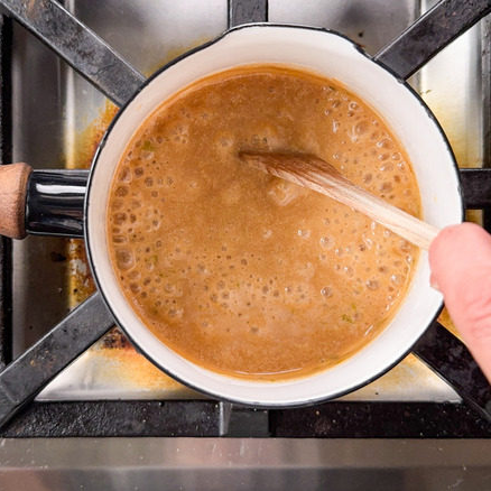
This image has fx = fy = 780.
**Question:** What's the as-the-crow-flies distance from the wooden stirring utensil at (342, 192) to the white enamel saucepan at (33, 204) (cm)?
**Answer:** 10.9 centimeters

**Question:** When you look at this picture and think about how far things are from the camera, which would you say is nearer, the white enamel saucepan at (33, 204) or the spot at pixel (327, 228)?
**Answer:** the white enamel saucepan at (33, 204)

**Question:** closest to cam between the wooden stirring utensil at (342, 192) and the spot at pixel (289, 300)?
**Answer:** the wooden stirring utensil at (342, 192)

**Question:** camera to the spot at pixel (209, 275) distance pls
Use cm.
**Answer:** 31.0 centimeters

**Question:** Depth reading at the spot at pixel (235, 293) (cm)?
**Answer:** 31.2 centimeters

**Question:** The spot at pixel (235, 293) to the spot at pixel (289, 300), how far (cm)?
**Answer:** 2.2 centimeters

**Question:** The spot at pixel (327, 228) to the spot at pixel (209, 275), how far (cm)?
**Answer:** 5.2 centimeters

